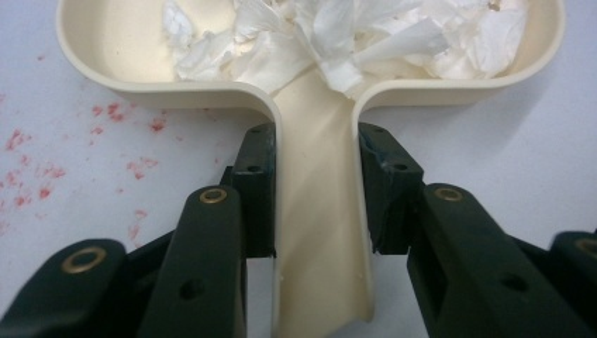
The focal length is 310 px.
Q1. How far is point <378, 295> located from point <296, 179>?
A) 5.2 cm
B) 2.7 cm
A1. A) 5.2 cm

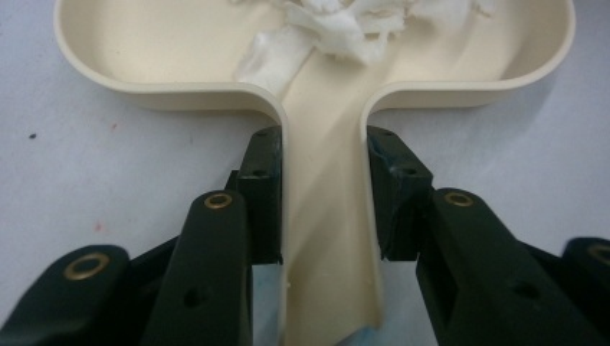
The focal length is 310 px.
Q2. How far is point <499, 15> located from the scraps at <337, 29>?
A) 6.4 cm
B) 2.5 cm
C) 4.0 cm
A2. A) 6.4 cm

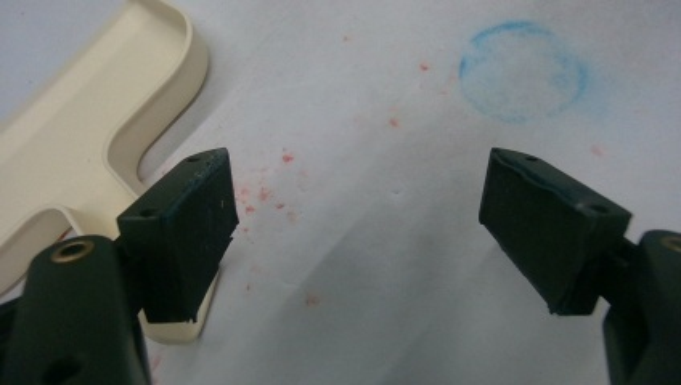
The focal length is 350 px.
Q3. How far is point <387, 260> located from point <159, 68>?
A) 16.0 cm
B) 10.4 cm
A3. A) 16.0 cm

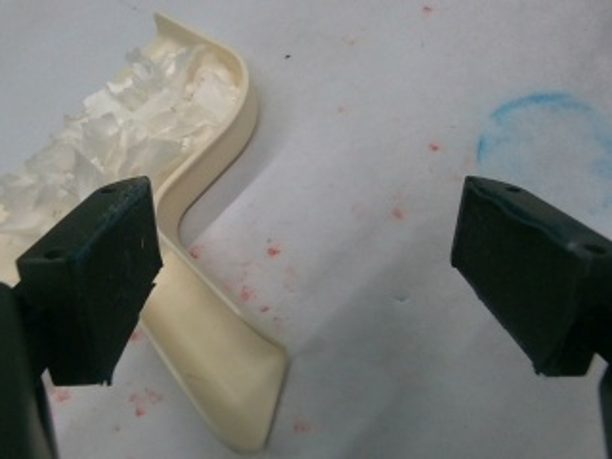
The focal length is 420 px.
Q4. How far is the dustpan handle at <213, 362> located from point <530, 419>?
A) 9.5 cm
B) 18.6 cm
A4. A) 9.5 cm

